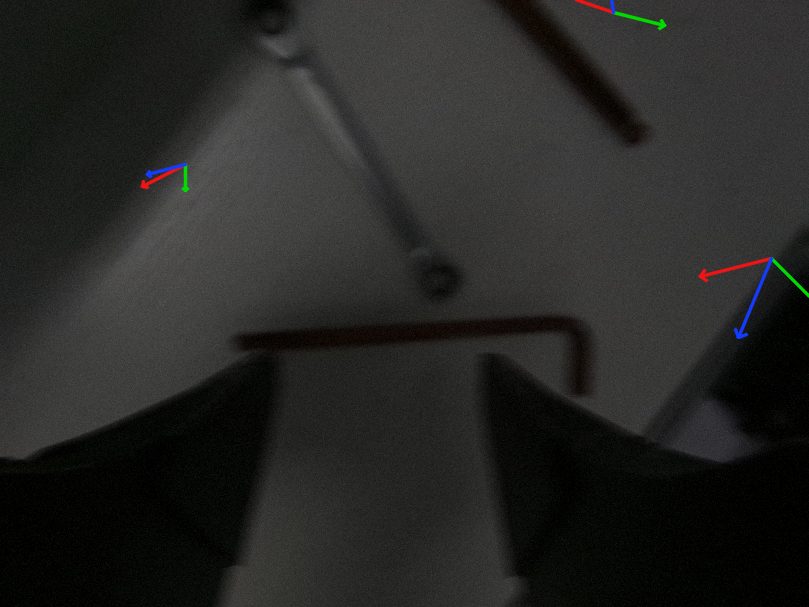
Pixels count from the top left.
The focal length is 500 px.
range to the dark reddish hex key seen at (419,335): 8 in
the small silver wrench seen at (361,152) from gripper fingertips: 4 in
